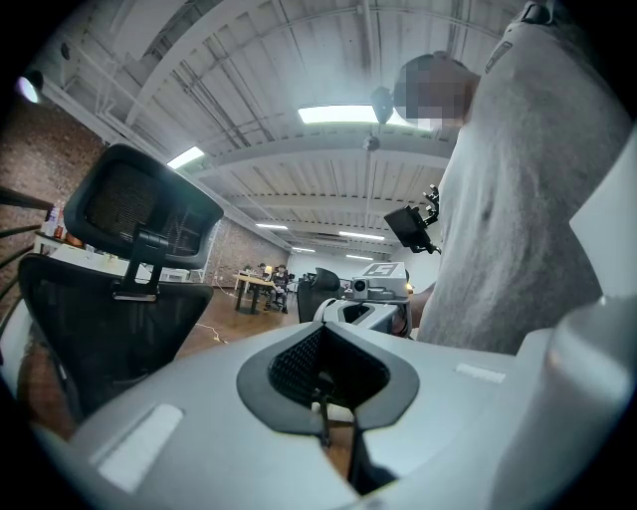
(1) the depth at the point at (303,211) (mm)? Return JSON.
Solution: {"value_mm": 4551}
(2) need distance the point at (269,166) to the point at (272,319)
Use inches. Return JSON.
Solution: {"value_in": 128.2}
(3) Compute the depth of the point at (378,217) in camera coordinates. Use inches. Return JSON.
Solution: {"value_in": 155.4}
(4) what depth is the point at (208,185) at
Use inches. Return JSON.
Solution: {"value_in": 143.7}
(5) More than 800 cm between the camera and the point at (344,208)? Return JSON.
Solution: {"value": false}
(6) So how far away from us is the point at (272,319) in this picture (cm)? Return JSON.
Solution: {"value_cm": 312.4}
